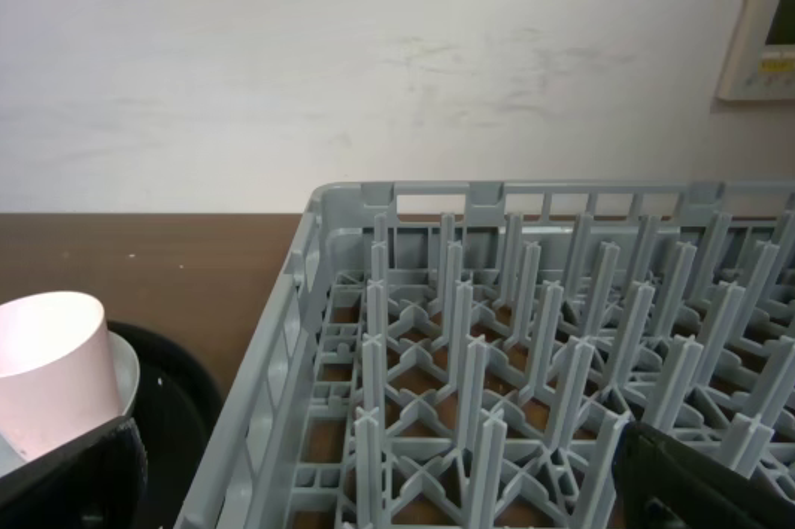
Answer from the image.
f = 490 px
Looking at this frame, how far are the fingertips from the pink cup at pixel <3, 358>? Give it in centimeters. Digits only.
28.8

